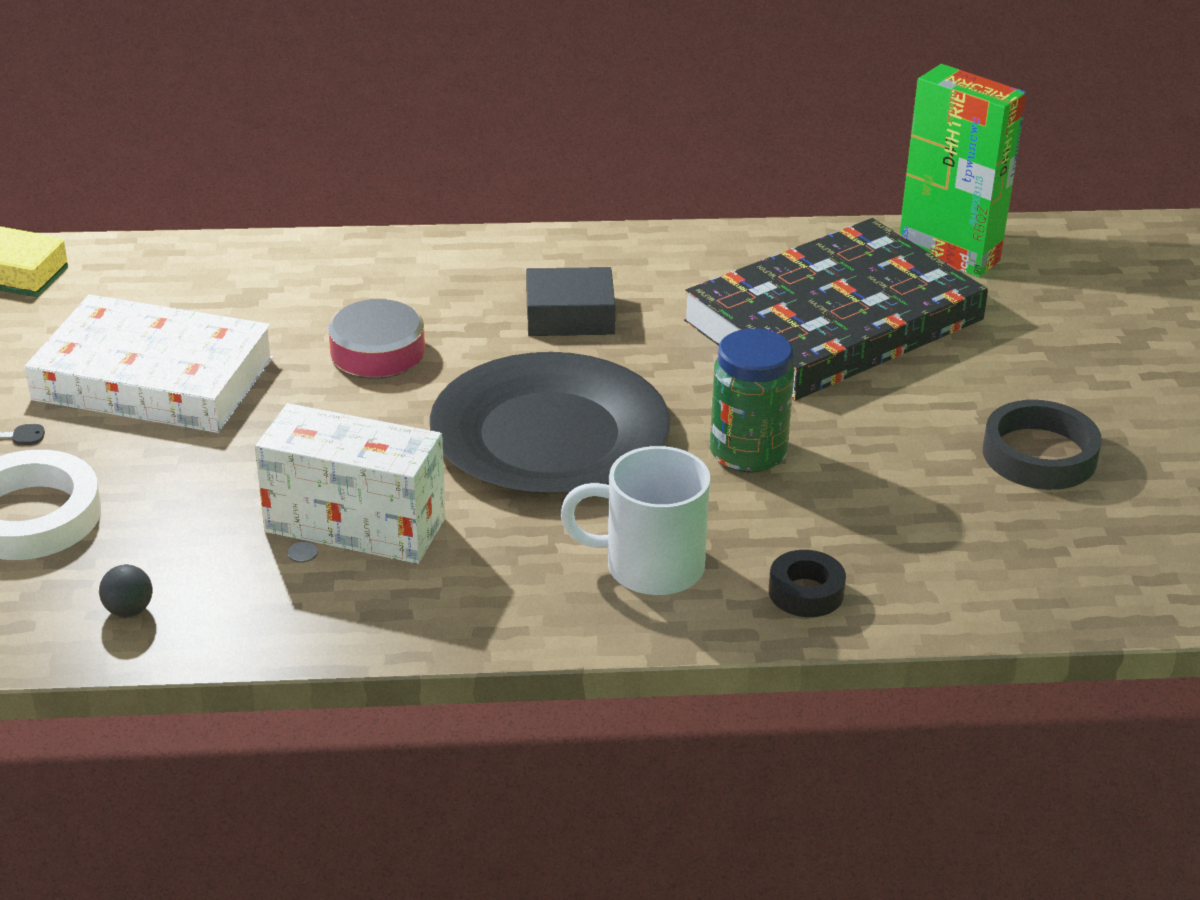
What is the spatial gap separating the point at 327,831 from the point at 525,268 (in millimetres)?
695

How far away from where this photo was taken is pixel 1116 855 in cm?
217.3

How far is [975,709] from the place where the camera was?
2355 mm

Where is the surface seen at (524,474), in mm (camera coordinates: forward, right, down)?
(1631, -62, 20)

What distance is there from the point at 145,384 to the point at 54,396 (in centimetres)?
9.1

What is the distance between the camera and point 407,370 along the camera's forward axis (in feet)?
5.77

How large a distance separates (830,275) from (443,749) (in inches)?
30.84

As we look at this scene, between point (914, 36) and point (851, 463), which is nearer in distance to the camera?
point (851, 463)

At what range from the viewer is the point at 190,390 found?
167.5cm

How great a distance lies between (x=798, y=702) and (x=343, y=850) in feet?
1.87

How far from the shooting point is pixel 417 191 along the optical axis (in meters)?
3.34

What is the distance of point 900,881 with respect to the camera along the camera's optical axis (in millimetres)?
2139

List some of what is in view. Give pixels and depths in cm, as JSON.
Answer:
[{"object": "coin", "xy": [302, 552], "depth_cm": 155.7}, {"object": "book", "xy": [150, 363], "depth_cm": 170.7}]

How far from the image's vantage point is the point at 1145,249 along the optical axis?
76.94 inches

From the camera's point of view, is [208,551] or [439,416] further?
[439,416]

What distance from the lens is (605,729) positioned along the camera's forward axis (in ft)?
7.61

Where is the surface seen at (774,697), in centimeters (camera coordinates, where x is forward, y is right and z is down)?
(236.6, 20.8, 29.5)

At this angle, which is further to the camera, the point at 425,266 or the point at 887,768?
the point at 887,768
